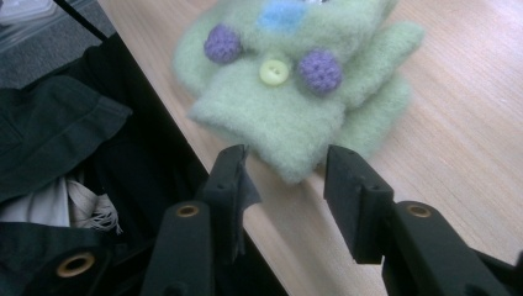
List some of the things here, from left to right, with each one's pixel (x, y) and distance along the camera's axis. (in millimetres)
1. dark green cloth: [25, 248], 192 mm
2. dark green cloth: [47, 130], 225 mm
3. white cord: [88, 210], 220 mm
4. green felt plush toy: [288, 80], 103 mm

